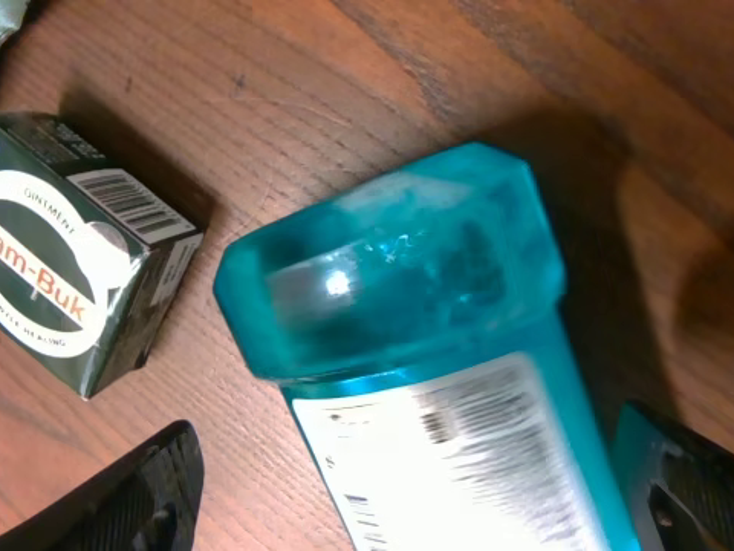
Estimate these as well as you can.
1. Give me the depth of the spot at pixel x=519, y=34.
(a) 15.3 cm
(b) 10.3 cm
b
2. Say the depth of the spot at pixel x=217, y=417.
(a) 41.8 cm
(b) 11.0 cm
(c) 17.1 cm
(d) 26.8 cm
c
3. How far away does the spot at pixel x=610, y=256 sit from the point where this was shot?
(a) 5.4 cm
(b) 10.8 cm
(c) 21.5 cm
b
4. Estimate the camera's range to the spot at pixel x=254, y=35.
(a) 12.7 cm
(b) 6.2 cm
a
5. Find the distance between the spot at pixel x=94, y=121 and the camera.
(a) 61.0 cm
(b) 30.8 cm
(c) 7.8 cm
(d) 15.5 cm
d
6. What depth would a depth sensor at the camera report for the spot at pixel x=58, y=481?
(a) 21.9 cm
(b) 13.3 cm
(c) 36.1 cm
a
